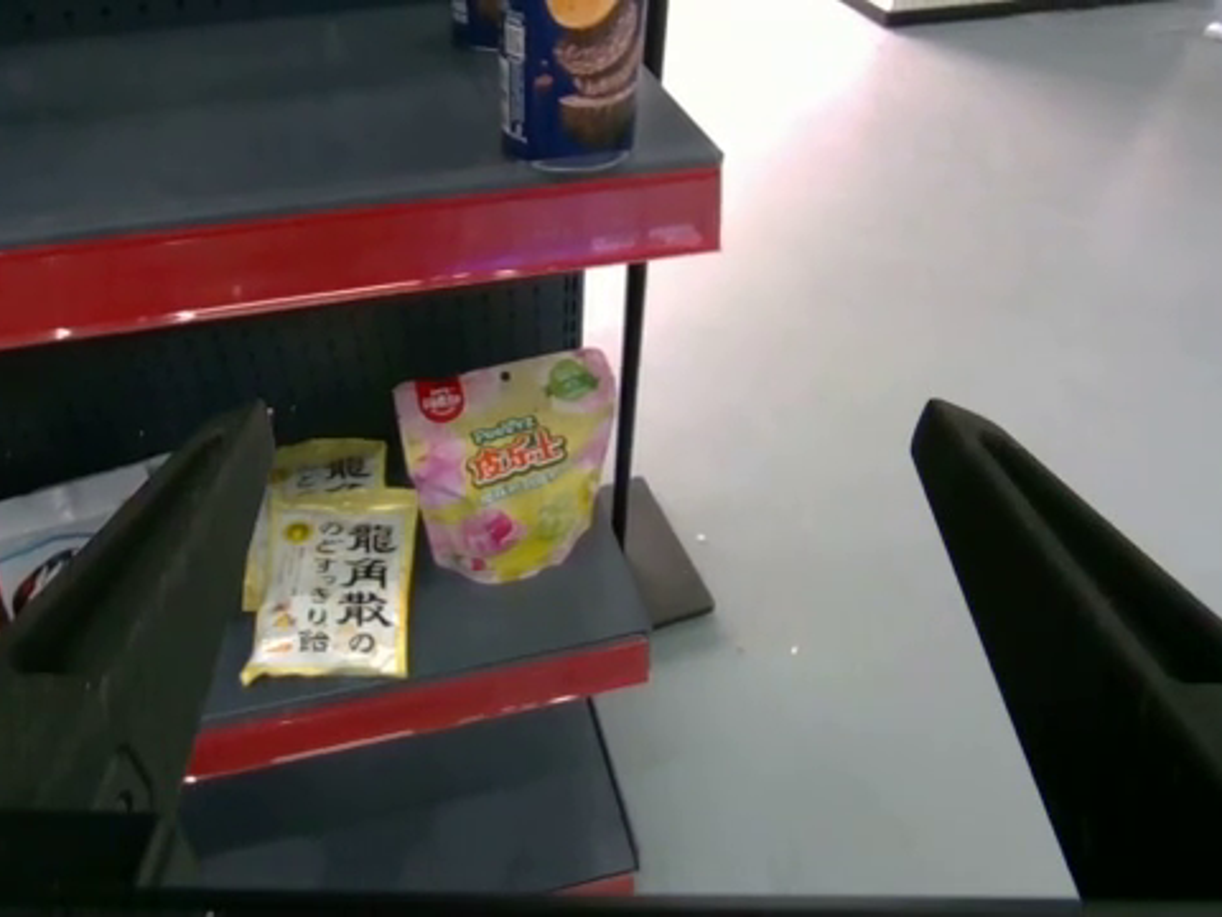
Query: Can you estimate how wide the yellow bag at (329, 576) actually is?
[A] 12cm
[B] 57cm
[C] 126cm
[D] 26cm
Result: [A]
Query: Would you say the pink bag at (505, 472) or the red-edged shelf at (225, 268) is farther from the camera?
[A] the red-edged shelf
[B] the pink bag
Result: [B]
Query: Quick check: the pink bag at (505, 472) wider than 30cm?
[A] Yes
[B] No
Result: [B]
Query: Need to know the nearer one: the blue can at (566, 77) or the yellow bag at (329, 576).
[A] the yellow bag
[B] the blue can
Result: [B]
